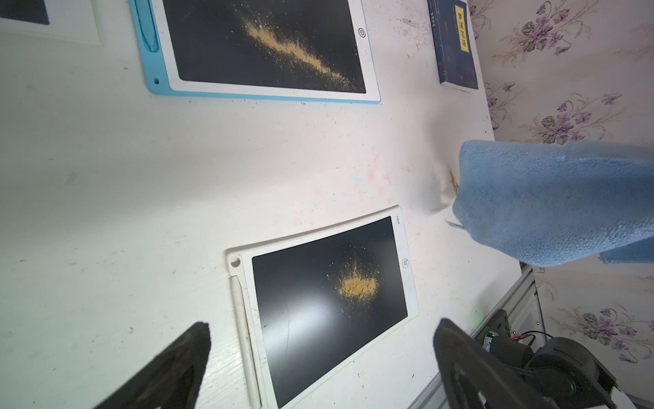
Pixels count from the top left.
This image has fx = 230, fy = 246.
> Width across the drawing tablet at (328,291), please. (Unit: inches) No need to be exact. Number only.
6
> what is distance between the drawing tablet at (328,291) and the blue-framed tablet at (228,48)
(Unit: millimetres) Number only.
264
